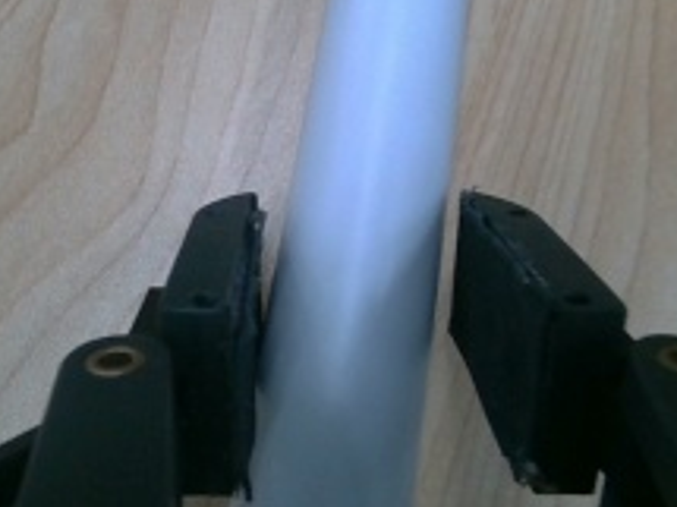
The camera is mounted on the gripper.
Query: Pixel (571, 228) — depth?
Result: About 0.124 meters
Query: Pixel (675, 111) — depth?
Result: About 0.132 meters
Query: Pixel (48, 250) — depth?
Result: About 0.115 meters
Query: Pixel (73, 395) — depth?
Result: About 0.063 meters
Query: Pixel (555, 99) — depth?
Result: About 0.130 meters
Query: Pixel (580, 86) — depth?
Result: About 0.131 meters
